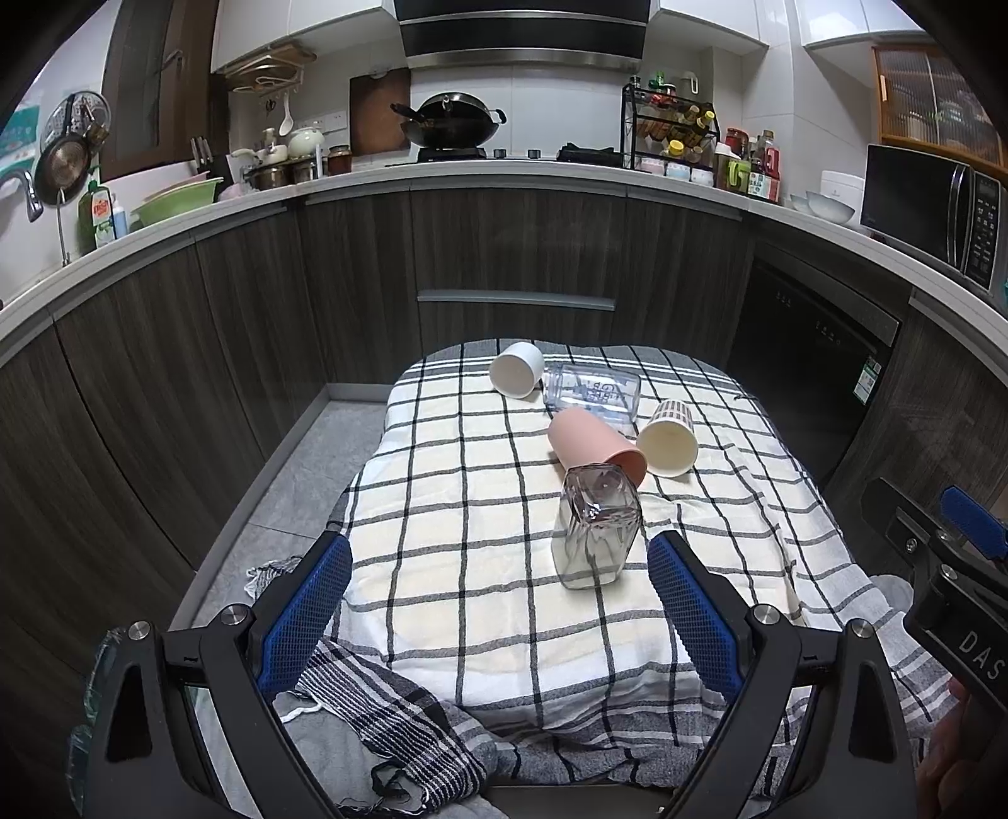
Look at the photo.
Input: To get to the spice rack at [649, 112], what vertical direction in the photo does the pink cup at [583, 439] need to move in?
A. down
B. up
Output: B.
Input: Looking at this image, is the white cup at [516, 371] too wide for a gripper whose fingers open to 1.7 inches?
A. No
B. Yes
Output: B.
Input: Does moving the spice rack at [649, 112] to where the white cup at [516, 371] is mean moving it farther from the camera or closer to the camera?
A. farther
B. closer
Output: B.
Input: which way does the spice rack at [649, 112] move in the image to get to the white cup at [516, 371], up or down?
A. up
B. down
Output: B.
Input: is the spice rack at [649, 112] closer to the camera than the pink cup at [583, 439] or farther? choose one please
A. farther
B. closer
Output: A.
